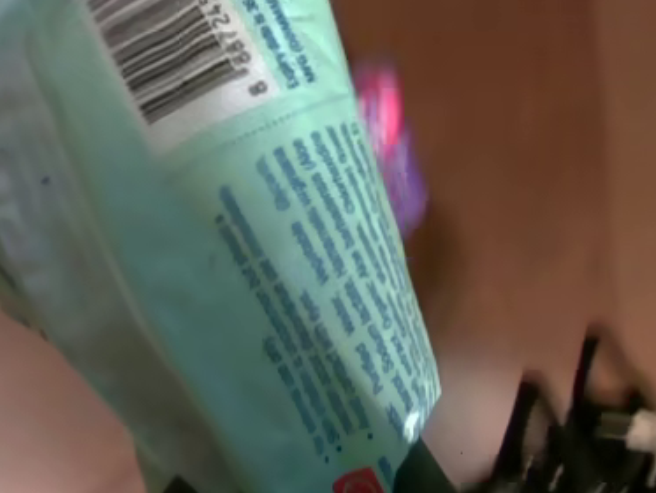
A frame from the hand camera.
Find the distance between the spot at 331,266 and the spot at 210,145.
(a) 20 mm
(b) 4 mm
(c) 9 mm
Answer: (a)
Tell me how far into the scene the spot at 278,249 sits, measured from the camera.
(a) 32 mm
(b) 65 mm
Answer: (b)
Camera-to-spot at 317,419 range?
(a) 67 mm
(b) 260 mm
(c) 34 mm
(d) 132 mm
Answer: (a)
